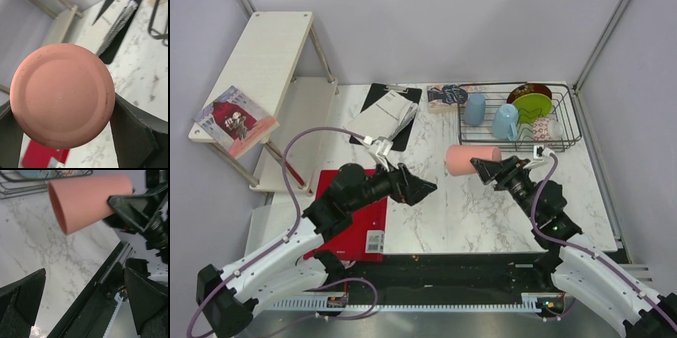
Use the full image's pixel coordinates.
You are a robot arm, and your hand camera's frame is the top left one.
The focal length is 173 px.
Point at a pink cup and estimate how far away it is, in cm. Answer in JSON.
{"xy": [62, 95], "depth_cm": 9.6}
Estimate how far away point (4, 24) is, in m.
0.827
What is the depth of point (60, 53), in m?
0.100
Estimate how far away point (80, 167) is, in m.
0.408
